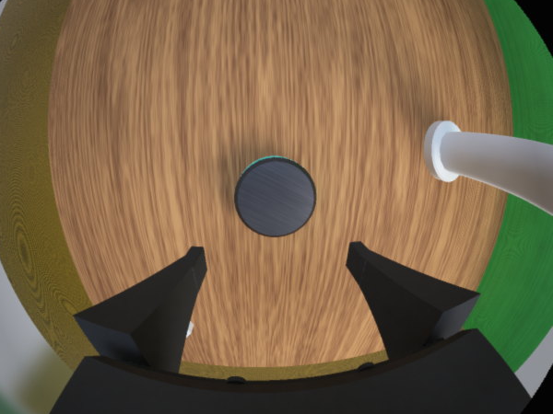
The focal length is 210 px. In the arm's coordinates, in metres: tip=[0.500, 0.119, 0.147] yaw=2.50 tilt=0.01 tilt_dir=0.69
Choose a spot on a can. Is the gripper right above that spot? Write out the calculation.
Can: pixel (275, 197)
Spot straight below the gripper: (271, 214)
Offset right in the image ≈ 0.003 m
Offset up in the image ≈ 0.017 m
Image right, in the arm's axes = (cos(yaw), sin(yaw)) = (cos(2.50), sin(2.50)) = (-0.801, 0.598)
Image up, in the arm's axes = (-sin(yaw), cos(yaw)) = (-0.598, -0.801)
Move = offset right × image right + offset up × image up = 0.003 × (-0.801, 0.598) + 0.017 × (-0.598, -0.801) = (-0.013, -0.012) m
Goal = tip + move = (0.500, 0.119) + (-0.013, -0.012) = (0.487, 0.107) m
Distance to move = √((-0.013)² + (-0.012)²) = 0.018 m
Lined up (within 0.02 m)? 0.018 < 0.02, so yes
